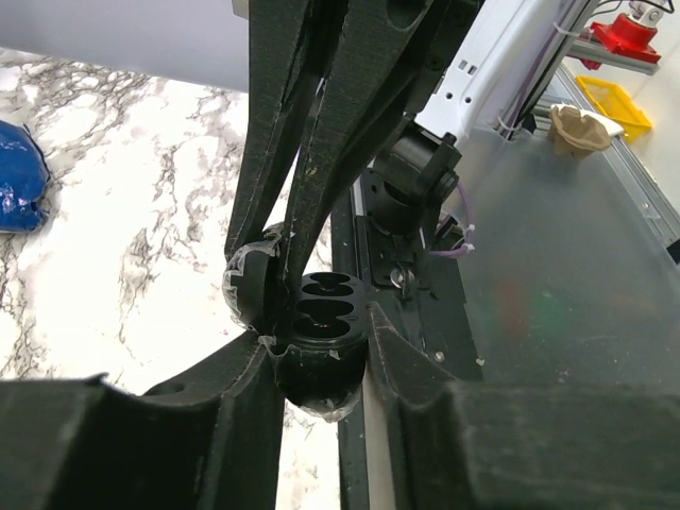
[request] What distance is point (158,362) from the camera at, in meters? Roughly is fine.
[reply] Roughly 0.37 m from the viewpoint.
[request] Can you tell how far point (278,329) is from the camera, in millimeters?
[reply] It's about 113 mm away.
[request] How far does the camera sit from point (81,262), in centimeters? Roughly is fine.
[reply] That's 41 cm.
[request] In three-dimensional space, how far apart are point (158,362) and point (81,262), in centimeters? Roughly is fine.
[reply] They're about 14 cm apart.
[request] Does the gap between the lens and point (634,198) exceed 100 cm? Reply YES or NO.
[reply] NO
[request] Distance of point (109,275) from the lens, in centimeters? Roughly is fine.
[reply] Maybe 41 cm.
